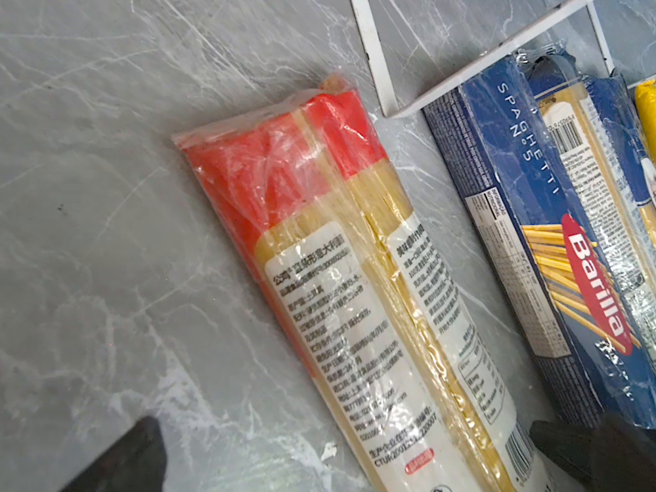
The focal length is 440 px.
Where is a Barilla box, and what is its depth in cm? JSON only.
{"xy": [491, 136], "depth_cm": 24.5}
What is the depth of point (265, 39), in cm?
21.6
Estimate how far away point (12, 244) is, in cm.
14.5
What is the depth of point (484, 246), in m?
0.272
